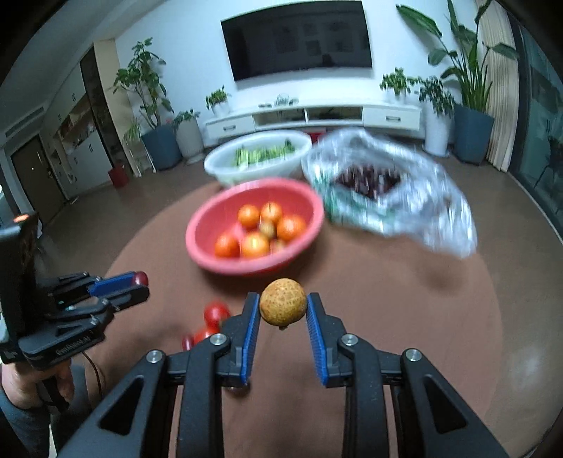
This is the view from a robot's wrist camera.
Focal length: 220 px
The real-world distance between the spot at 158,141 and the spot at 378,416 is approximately 2.6 m.
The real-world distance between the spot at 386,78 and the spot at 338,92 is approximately 0.5 m.
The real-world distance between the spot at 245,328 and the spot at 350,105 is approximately 2.0 m.
